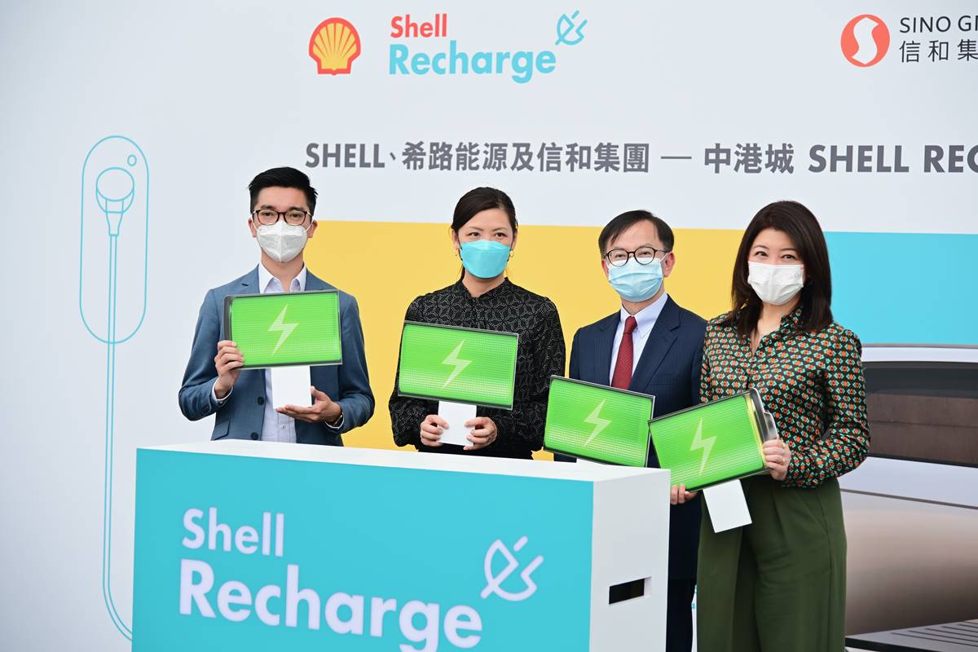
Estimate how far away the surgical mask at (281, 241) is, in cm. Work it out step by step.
Edge pixels: (255, 238), (307, 238)
Physical span: about 13.5 cm
Span in pixels = 307 - 255 = 52 px
Focal length: about 2310 px
Depth = focal length * physical span / span in pixels = 2310 * 13.5 / 52 = 599.7 cm
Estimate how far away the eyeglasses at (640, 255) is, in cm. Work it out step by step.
Edge pixels: (603, 256), (668, 252)
Physical span: about 16.5 cm
Span in pixels = sqrt((668 - 603)^2 + (256 - 252)^2) = 65 px
Depth = focal length * physical span / span in pixels = 2310 * 16.5 / 65 = 586.4 cm
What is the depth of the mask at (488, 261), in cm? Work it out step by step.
Edge pixels: (459, 253), (511, 253)
Physical span: about 13.3 cm
Span in pixels = 511 - 459 = 52 px
Depth = focal length * physical span / span in pixels = 2310 * 13.3 / 52 = 590.8 cm
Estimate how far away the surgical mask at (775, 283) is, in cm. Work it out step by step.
Edge pixels: (747, 281), (804, 281)
Physical span: about 13.7 cm
Span in pixels = 804 - 747 = 57 px
Depth = focal length * physical span / span in pixels = 2310 * 13.7 / 57 = 555.2 cm
